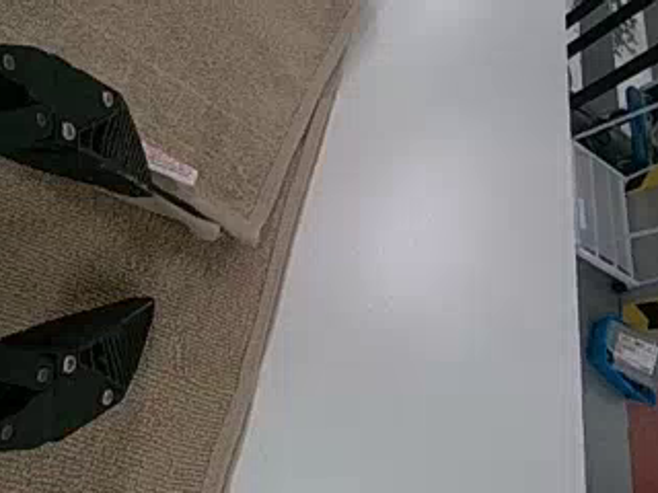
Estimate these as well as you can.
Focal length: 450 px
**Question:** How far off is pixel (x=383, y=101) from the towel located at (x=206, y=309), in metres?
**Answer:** Roughly 0.21 m in a straight line.

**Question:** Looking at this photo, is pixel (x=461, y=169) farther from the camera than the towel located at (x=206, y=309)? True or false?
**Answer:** true

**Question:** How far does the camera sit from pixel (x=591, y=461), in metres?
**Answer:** 1.62 m from the camera.

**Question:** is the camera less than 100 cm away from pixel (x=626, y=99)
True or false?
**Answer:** false

